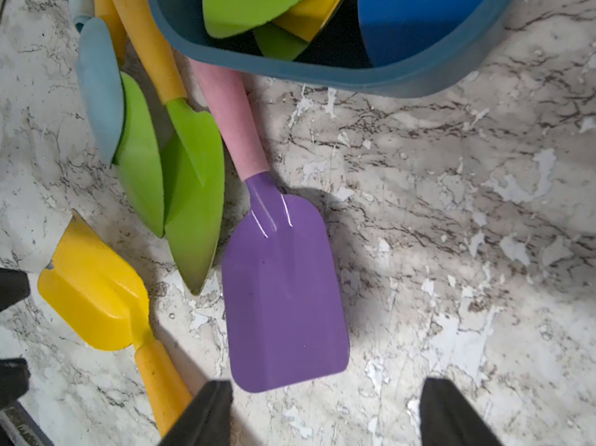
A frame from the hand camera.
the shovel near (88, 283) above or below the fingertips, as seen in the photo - above
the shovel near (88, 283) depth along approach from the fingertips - 15.2 cm
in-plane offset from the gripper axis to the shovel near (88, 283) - 16.2 cm to the left, 9.1 cm down
